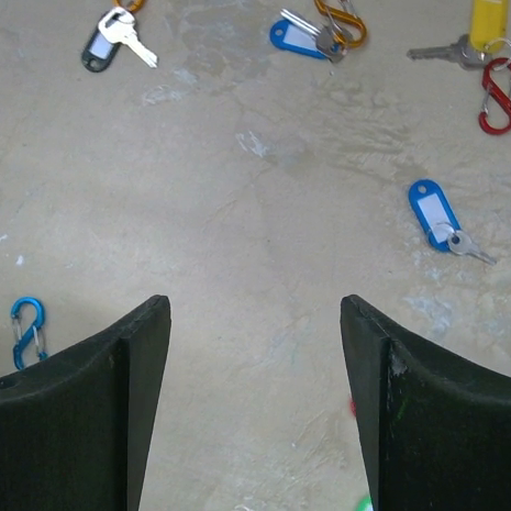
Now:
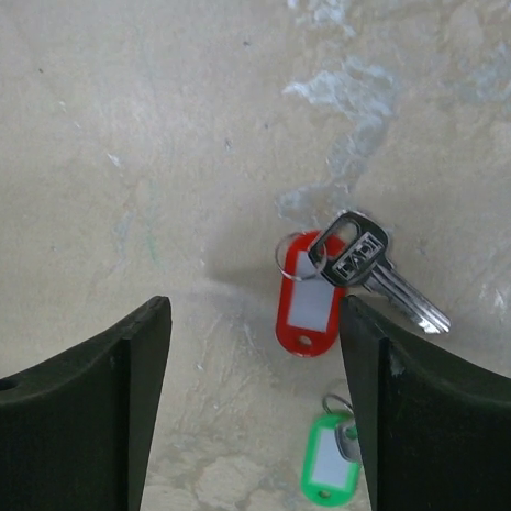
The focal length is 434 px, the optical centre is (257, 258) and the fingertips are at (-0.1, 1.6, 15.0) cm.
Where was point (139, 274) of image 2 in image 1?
[276, 371]
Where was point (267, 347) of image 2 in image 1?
[346, 439]
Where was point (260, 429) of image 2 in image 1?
[320, 501]
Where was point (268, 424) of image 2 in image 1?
[328, 498]
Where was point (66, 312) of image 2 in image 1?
[205, 383]
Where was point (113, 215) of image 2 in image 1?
[276, 330]
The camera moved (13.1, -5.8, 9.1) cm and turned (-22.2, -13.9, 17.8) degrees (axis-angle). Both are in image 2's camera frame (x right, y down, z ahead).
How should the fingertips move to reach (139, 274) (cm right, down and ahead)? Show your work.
In image 1: (276, 371)
Lens distortion: small
Corrected for the turn = (276, 371) rotated by (22.2, 13.9, -17.8) degrees = (391, 175)
Disparity in x = 391 − 139 = 252 px
Pixels from centre = 391 − 257 = 134 px
Depth = (focal length × move right − pixels from centre × move ahead) / disparity = (434 × 13.1 − 134 × 9.1) / 252 = (5685.4 − 1219.4) / 252 = 4466 / 252 = 17.7 cm
Right of the camera = (x − centre x) × depth / focal length = (139 − 257) × 17.7 / 434 = -4.8 cm
Down from the camera = (y − centre y) × depth / focal length = (274 − 258) × 17.7 / 434 = 0.7 cm
Offset = (right, down, depth) − fingertips = (-4.8, 0.7, 17.7) − (-0.1, 1.6, 15.0) = (-4.7, -0.9, 2.7) cm
Between the fingers? no
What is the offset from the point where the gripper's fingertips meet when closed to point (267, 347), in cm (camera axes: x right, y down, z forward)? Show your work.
In image 1: (346, 439)
Lens distortion: small
Corrected for the turn = (346, 439) rotated by (22.2, 13.9, -17.8) degrees = (481, 218)
Disparity in x = 481 − 267 = 214 px
Pixels from centre = 481 − 257 = 224 px
Depth = (focal length × move right − pixels from centre × move ahead) / disparity = (434 × 13.1 − 224 × 9.1) / 214 = (5685.4 − 2038.4) / 214 = 3647 / 214 = 17.0 cm
Right of the camera = (x − centre x) × depth / focal length = (267 − 257) × 17.0 / 434 = 0.4 cm
Down from the camera = (y − centre y) × depth / focal length = (347 − 258) × 17.0 / 434 = 3.5 cm
Offset = (right, down, depth) − fingertips = (0.4, 3.5, 17.0) − (-0.1, 1.6, 15.0) = (0.5, 1.9, 2.0) cm
Between the fingers? no
